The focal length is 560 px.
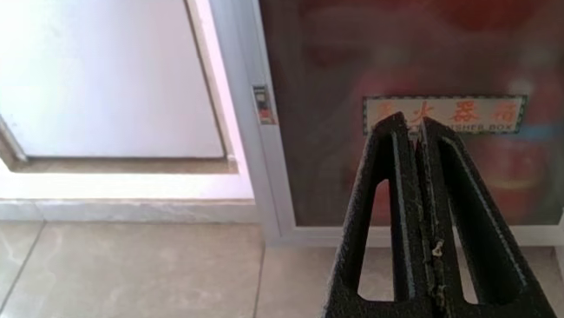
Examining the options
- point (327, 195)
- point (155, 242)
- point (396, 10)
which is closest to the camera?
point (396, 10)

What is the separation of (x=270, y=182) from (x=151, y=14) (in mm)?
399

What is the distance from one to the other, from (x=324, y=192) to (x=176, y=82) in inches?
15.88

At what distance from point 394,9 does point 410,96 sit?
16.7cm

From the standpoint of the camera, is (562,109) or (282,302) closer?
(562,109)

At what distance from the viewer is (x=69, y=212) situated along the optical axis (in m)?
1.567

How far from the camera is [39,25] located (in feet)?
3.925

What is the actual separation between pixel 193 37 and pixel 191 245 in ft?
1.825

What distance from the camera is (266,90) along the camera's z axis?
0.956m

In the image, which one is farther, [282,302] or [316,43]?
[282,302]

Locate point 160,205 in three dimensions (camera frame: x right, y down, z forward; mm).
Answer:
(-301, 118, 1506)

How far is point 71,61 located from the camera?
125.0 cm

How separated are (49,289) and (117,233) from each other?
0.199 m

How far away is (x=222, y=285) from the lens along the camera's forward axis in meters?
1.390

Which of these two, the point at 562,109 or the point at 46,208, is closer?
the point at 562,109

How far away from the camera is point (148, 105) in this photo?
4.313 ft

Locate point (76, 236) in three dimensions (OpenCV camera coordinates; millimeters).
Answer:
(-516, 199, 1550)

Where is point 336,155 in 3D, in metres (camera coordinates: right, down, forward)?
(0.104, -0.006, 1.053)

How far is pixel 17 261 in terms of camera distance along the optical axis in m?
1.519

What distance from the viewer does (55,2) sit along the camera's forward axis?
1.149 meters

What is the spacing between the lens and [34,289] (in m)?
1.455

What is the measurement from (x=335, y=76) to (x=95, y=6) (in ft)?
1.703

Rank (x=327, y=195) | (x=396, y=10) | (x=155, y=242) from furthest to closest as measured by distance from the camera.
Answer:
(x=155, y=242) > (x=327, y=195) > (x=396, y=10)
